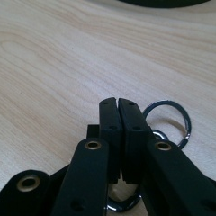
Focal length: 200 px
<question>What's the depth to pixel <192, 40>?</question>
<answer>Roughly 14.7 cm</answer>
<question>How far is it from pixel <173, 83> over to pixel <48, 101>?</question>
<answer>Roughly 8.4 cm</answer>
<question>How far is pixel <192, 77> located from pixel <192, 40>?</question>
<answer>Roughly 3.5 cm</answer>
